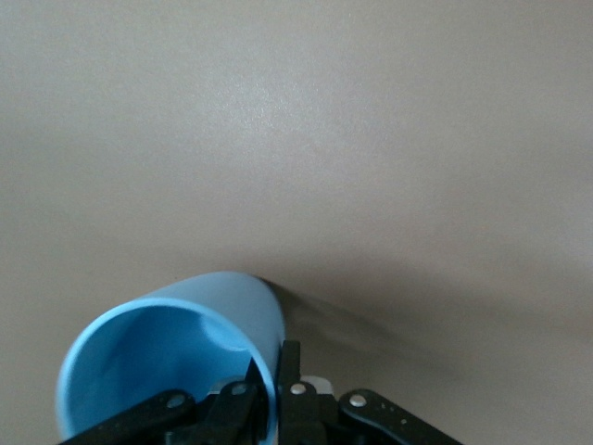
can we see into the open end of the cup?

Yes, it faces the camera.

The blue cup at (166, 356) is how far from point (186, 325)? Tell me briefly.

Just about 2.1 centimeters.

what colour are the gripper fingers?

Black

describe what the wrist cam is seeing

A light blue cup is tipped on its side with its open end facing the camera, and the black gripper has one finger inside it and one outside, pinching the wall. Behind it is a plain greyish-beige surface with a soft shadow to the right of the cup. Nothing else is in view.

